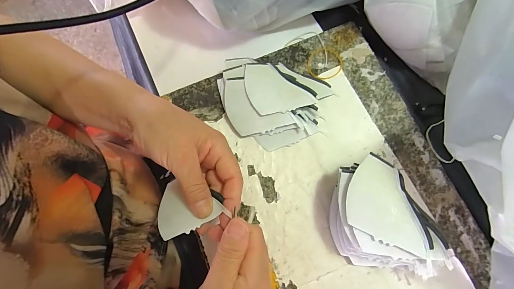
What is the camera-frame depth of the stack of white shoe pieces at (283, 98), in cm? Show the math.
Opposite edges: (218, 88), (319, 130)
Actual size across the view ~ 13.7 cm
Size in the image = sqrt((319 - 218)**2 + (130 - 88)**2) = 109 px
Focal length ~ 260 px
Distance = focal length * actual size / size in the image = 260 * 13.7 / 109 = 32.7 cm
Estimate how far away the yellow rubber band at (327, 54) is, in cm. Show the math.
Opposite edges: (306, 63), (342, 63)
Actual size across the view ~ 4.7 cm
Size in the image = 342 - 306 = 36 px
Distance = focal length * actual size / size in the image = 260 * 4.7 / 36 = 33.9 cm
